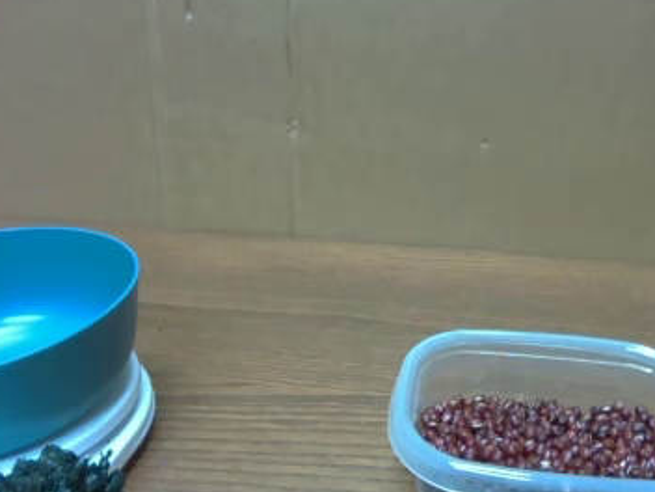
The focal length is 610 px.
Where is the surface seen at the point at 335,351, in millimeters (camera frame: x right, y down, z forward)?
(7, 79, 455)

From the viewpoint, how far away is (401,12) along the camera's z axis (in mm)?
550

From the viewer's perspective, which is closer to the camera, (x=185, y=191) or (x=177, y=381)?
(x=177, y=381)

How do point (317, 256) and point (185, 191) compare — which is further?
point (185, 191)

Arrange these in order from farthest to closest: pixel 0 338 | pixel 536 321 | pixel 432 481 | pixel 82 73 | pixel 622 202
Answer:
pixel 82 73 → pixel 622 202 → pixel 536 321 → pixel 0 338 → pixel 432 481

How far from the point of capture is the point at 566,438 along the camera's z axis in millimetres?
293

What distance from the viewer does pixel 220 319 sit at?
505 millimetres

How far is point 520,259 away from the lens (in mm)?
592

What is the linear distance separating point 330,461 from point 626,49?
435 mm

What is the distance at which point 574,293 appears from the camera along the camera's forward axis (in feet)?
1.725

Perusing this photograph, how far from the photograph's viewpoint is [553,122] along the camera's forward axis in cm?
55.4

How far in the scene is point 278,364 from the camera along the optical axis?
44.2 centimetres

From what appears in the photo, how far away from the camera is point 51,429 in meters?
0.308

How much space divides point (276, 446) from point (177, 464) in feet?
0.184

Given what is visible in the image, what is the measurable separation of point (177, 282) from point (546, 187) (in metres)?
0.363

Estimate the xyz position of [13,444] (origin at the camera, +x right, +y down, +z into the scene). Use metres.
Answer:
(-0.146, 0.094, 0.300)

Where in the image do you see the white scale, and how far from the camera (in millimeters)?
(90,431), 325 millimeters

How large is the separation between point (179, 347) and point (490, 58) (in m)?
0.369
